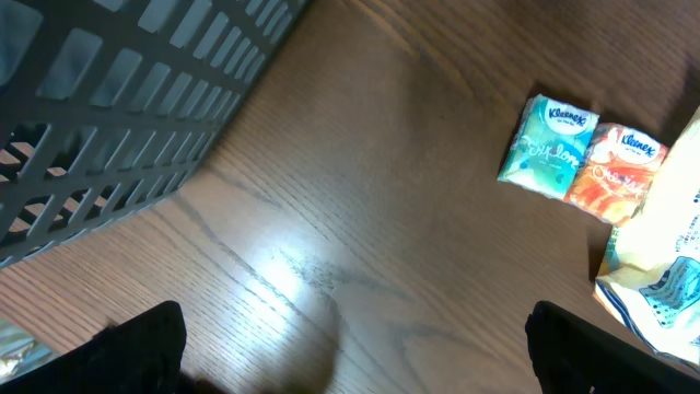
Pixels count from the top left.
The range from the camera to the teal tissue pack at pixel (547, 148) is 28.3 centimetres.
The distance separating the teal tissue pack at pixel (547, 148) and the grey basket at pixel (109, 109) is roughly 29.3 centimetres.
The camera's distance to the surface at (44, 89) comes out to 12.0 centimetres.
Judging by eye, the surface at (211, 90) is 24.0 centimetres from the camera.
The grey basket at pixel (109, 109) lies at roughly 15.6 centimetres from the camera.
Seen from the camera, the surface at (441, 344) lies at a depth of 33.9 centimetres.
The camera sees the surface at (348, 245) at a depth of 33.0 centimetres.
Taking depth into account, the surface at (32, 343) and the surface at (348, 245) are 33.4 centimetres apart.
